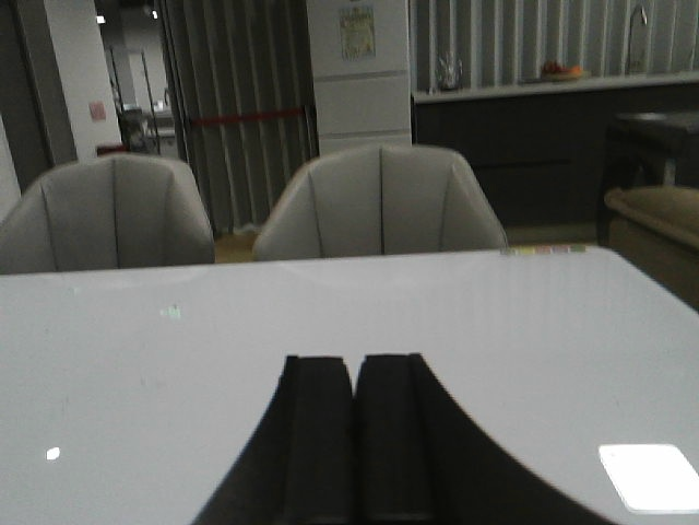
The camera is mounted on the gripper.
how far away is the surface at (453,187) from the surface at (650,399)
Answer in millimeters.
About 626 mm, straight-line.
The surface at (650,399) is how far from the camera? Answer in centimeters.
I'd say 47.7 cm.
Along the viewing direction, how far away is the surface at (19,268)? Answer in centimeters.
Around 114.9 cm.
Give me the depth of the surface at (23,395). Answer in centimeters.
Depth: 55.8 cm.
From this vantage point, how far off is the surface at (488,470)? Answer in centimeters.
The surface at (488,470) sits about 7.3 cm away.
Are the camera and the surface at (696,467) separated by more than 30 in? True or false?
false
